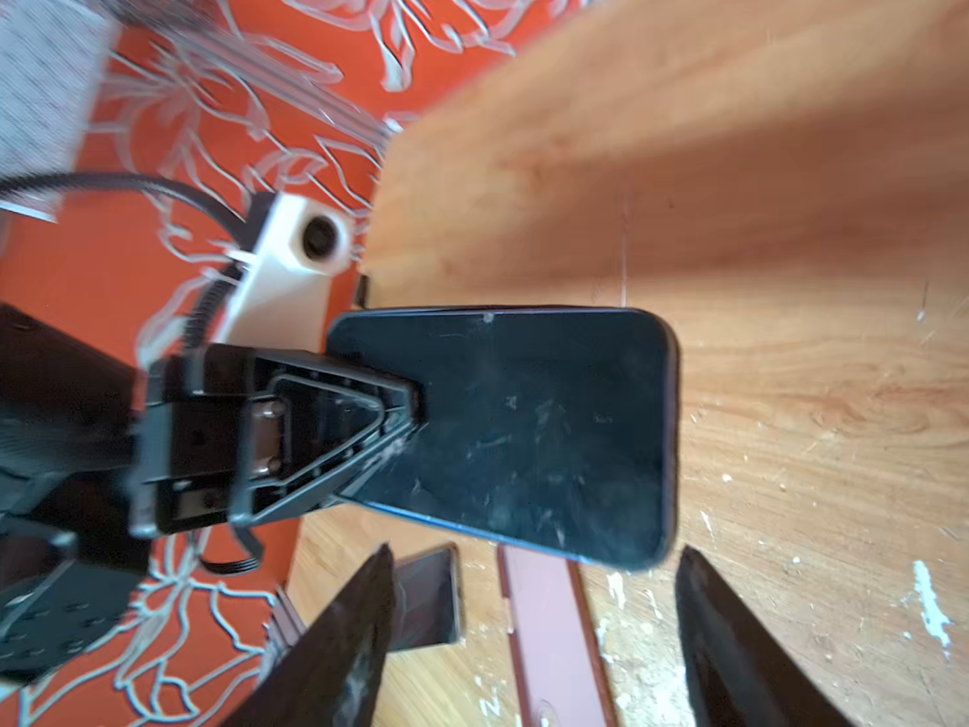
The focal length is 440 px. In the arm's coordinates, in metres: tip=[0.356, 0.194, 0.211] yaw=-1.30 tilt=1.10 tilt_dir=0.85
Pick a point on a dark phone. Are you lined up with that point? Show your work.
Dark phone: pixel (538, 460)
Going straight down, the gripper lands at: (646, 556)
Offset right in the image ≈ -0.028 m
Offset up in the image ≈ 0.025 m
Image right, in the arm's axes = (cos(yaw), sin(yaw)) = (cos(-1.30), sin(-1.30)) = (0.267, -0.964)
Image up, in the arm's axes = (-sin(yaw), cos(yaw)) = (0.964, 0.267)
Move = offset right · image right + offset up · image up = -0.028 · (0.267, -0.964) + 0.025 · (0.964, 0.267) = (0.017, 0.034) m
New position = tip + move = (0.356, 0.194) + (0.017, 0.034) = (0.373, 0.228) m
Distance to move = √(0.017² + 0.034²) = 0.038 m
Lined up (within 0.02 m)? 0.038 ≥ 0.02, so no
